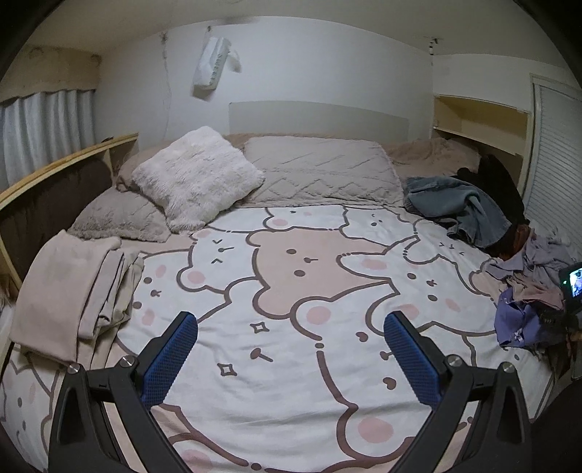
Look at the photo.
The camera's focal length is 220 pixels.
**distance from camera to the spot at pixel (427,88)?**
Around 41.4 inches

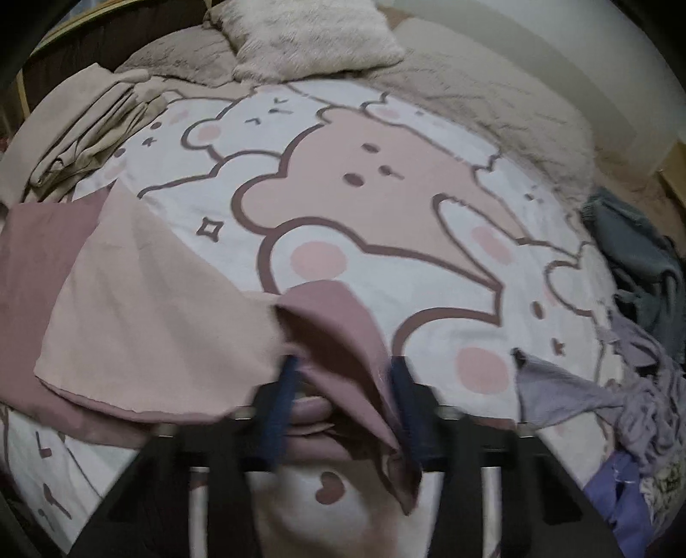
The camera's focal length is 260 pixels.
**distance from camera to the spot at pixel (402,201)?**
Around 11.2 inches

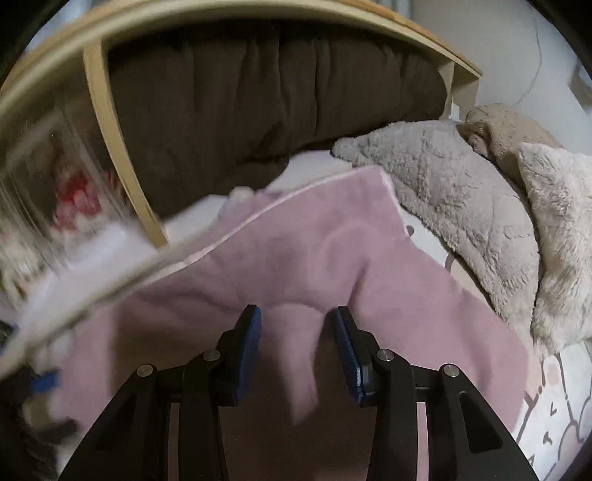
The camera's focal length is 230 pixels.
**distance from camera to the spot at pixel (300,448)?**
Around 3.1 inches

